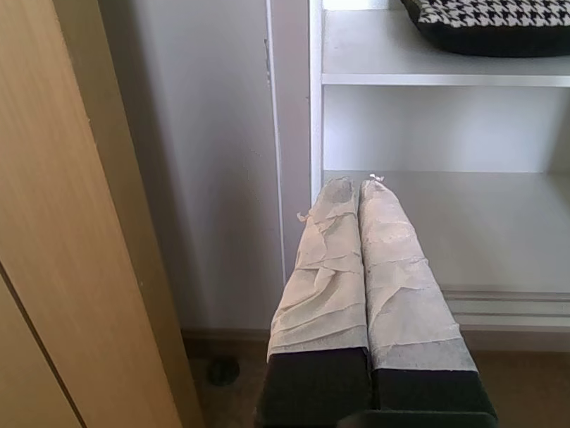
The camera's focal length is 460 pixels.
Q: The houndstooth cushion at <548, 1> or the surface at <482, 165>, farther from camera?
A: the surface at <482, 165>
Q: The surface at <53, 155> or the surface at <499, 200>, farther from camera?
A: the surface at <499, 200>
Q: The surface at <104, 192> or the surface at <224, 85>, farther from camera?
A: the surface at <224, 85>
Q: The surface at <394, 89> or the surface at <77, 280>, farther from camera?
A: the surface at <394, 89>
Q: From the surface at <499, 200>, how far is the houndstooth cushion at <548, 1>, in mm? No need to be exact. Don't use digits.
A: six hundred fifteen millimetres
